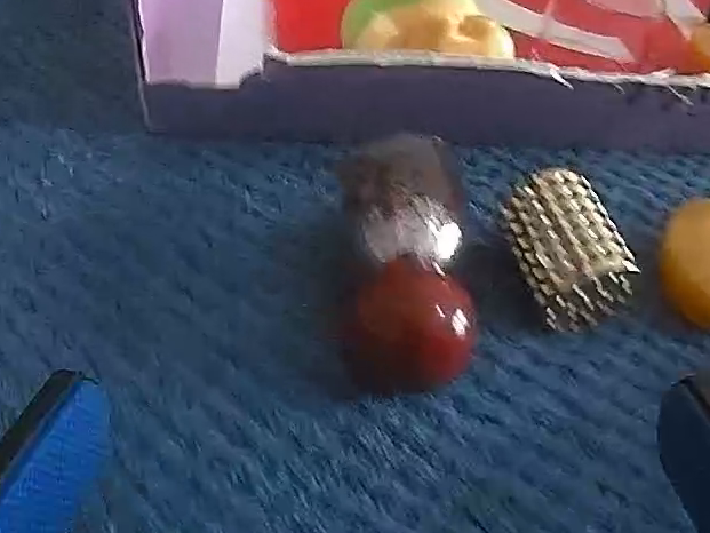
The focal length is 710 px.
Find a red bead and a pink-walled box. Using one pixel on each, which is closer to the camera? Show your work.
Red bead: pixel (407, 333), depth: about 13.1 cm
Pink-walled box: pixel (223, 90), depth: about 16.5 cm
Depths: 13.1 < 16.5
Closer: red bead
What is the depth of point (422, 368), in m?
0.132
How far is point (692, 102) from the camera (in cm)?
18.2
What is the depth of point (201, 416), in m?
0.131
